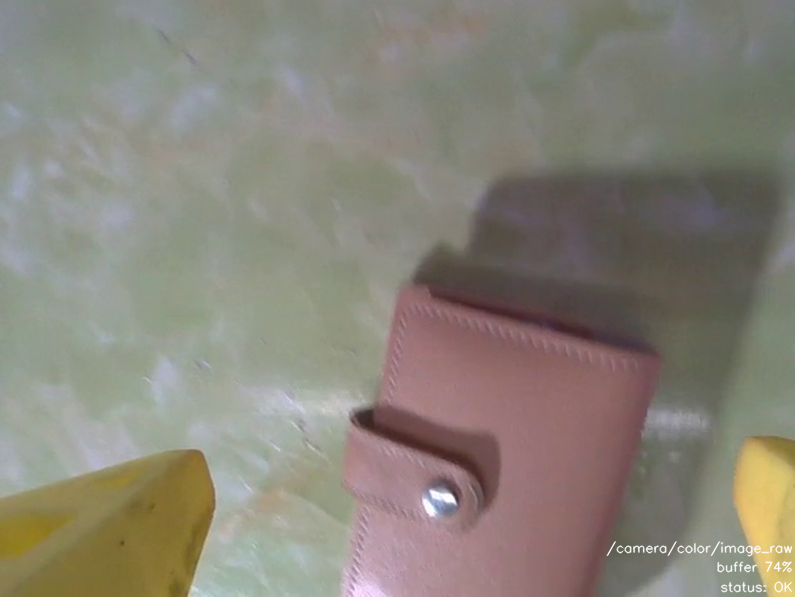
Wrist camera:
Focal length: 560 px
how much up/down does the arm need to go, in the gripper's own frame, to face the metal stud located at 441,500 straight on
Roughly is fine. down 2 in
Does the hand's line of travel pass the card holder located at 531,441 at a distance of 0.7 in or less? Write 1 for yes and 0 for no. 0
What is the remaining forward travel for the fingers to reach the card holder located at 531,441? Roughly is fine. 2 in
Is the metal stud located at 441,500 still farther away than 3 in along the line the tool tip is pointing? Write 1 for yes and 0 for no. 0
